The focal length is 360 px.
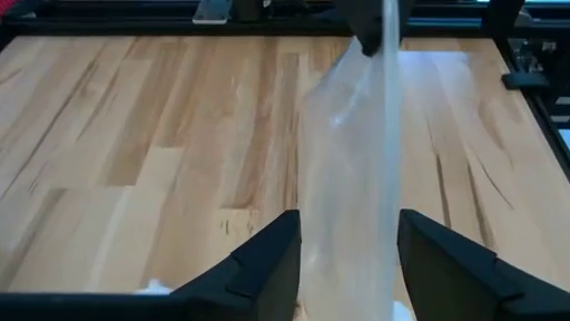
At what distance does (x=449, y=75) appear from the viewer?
0.47 m

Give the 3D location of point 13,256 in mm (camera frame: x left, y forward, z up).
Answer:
(243, 334, -87)

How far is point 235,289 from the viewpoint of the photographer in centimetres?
6.2

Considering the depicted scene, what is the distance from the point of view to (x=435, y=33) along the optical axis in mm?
520

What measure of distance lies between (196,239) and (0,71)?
0.41 m

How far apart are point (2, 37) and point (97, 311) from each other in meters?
0.69

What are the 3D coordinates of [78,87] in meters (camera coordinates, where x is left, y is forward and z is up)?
(0.270, 0.488, 0.096)

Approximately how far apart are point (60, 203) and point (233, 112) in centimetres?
20.4

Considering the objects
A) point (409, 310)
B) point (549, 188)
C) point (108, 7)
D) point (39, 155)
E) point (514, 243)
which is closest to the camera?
point (409, 310)

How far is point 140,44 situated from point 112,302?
0.58 metres

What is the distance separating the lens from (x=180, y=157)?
40.1cm

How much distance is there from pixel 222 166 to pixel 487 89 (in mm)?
345

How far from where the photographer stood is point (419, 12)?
542 mm

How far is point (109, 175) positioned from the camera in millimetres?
389

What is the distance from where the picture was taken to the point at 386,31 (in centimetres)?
10.9

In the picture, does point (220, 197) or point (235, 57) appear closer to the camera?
point (220, 197)

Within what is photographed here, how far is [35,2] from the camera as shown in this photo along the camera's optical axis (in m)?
0.59

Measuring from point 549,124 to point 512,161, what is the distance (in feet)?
0.28

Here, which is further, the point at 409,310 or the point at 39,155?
the point at 39,155

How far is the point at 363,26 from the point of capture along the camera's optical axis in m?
0.11

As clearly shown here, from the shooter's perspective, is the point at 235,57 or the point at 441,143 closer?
the point at 441,143

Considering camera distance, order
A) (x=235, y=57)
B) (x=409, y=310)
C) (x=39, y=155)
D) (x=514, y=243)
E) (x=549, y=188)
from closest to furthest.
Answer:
(x=409, y=310) < (x=514, y=243) < (x=549, y=188) < (x=39, y=155) < (x=235, y=57)

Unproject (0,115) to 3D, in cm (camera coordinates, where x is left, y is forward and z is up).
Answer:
(34.7, 45.8, 5.5)
